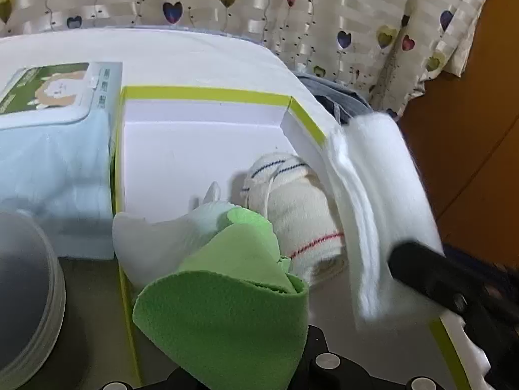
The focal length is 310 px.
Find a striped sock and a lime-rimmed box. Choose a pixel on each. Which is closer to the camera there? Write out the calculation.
Striped sock: at (293, 207), depth: about 15.1 cm
Lime-rimmed box: at (204, 98), depth: about 23.7 cm
Depths: 15.1 < 23.7
Closer: striped sock
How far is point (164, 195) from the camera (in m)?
0.191
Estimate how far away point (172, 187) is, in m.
0.198
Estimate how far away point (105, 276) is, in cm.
14.5
